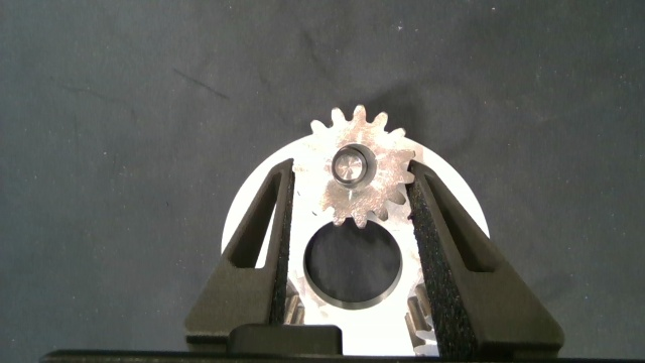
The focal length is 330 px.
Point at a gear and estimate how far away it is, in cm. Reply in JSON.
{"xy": [353, 167], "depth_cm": 11.2}
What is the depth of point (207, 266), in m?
0.181
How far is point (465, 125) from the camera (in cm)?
16.1
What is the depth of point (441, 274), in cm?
8.5
